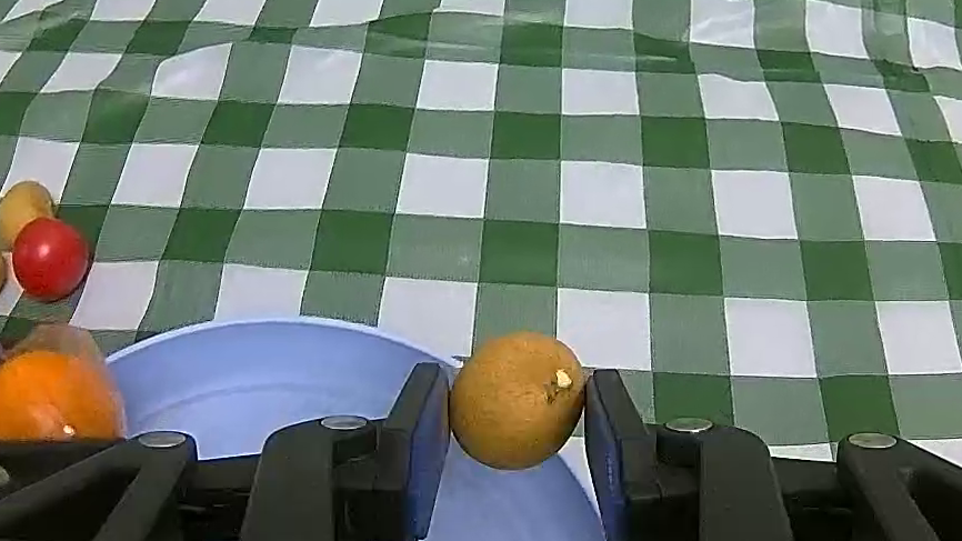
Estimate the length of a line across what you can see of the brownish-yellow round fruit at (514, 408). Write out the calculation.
Real size: about 2.4 cm
Endpoints: (507, 469), (525, 331)
Size in pixels = sqrt((525 - 507)^2 + (469 - 331)^2) = 139 px
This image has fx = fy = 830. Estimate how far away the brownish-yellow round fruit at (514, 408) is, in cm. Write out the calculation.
Depth = focal length * real size / size in pixels = 830 * 2.4 / 139 = 14.3 cm
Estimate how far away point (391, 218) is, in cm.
30.9
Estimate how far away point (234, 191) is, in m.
0.32
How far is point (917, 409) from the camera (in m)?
0.27
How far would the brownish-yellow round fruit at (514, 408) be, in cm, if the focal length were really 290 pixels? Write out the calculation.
Depth = focal length * real size / size in pixels = 290 * 2.4 / 139 = 5.0 cm
